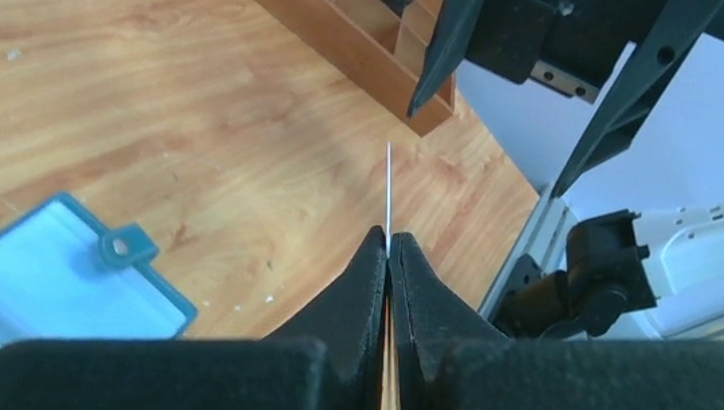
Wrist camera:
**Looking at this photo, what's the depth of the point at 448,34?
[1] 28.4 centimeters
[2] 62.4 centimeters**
1

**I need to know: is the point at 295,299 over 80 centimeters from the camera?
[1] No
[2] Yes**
1

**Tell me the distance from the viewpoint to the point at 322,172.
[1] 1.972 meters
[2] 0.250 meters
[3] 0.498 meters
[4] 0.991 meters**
3

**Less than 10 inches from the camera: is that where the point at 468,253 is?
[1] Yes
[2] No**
2

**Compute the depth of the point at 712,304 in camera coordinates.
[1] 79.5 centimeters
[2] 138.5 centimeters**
1

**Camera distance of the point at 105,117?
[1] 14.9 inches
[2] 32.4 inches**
1

